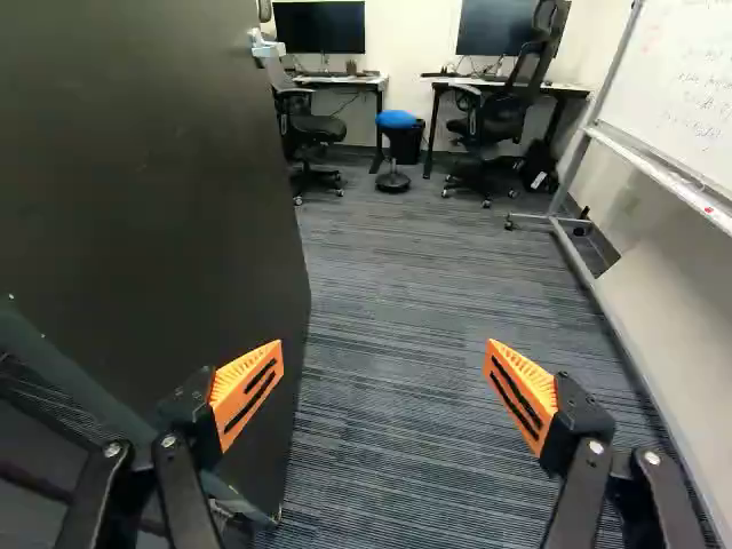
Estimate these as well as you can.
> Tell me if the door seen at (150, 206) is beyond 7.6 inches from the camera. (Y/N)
Y
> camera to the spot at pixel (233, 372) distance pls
5.6 inches
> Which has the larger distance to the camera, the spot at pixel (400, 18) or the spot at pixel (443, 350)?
the spot at pixel (400, 18)
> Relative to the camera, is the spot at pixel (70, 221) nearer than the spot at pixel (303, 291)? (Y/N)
Y
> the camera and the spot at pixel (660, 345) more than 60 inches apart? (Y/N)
N
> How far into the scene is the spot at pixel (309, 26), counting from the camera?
94.0 inches
